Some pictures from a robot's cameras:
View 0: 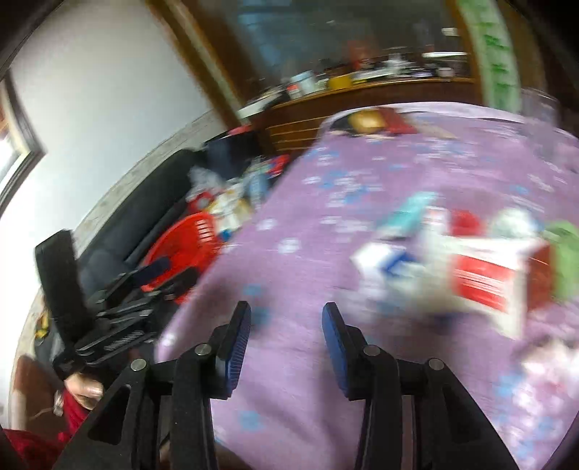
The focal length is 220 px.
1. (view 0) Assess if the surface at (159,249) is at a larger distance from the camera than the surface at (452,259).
Yes.
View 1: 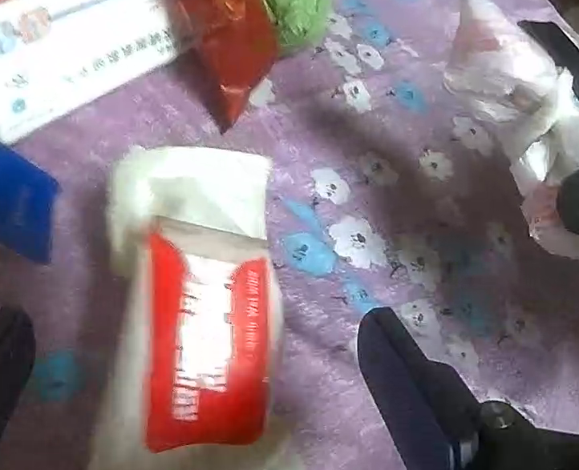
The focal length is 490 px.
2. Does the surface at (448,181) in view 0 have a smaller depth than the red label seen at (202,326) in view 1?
No.
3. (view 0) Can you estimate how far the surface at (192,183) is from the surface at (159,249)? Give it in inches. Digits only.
35.3
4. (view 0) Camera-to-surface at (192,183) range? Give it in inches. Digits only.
48.3
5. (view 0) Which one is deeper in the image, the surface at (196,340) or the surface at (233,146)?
surface at (233,146)
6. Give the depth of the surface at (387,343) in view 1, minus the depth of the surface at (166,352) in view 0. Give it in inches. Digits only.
-6.8
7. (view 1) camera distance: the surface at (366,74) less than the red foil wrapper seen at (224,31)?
No.
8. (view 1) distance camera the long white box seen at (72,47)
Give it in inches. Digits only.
6.2
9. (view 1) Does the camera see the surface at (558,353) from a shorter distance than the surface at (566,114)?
No.
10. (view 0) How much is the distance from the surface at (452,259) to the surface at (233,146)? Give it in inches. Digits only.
48.0
